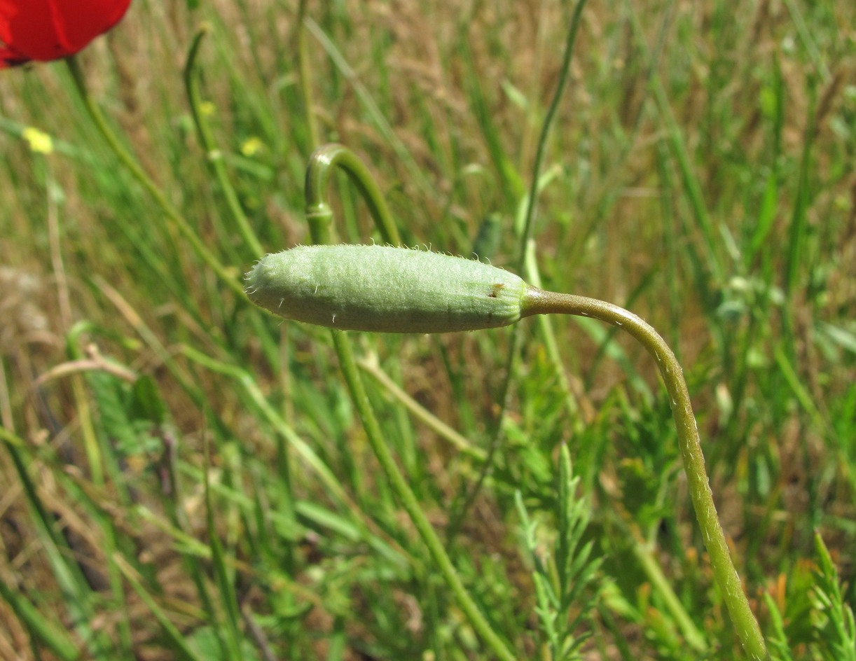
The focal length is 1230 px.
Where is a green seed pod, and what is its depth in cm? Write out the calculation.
Pixel: (385, 290)
Endpoints: (246, 278), (521, 298)
Span in pixels = √((521 - 246)² + (298 - 278)²) = 276 px
True span ≈ 2.2 cm
Distance from the camera = focal length × true span / span in pixels = 1230 × 2.2 / 276 = 9.8 cm
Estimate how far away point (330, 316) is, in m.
0.099
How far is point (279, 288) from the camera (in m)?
0.099
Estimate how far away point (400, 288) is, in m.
0.098
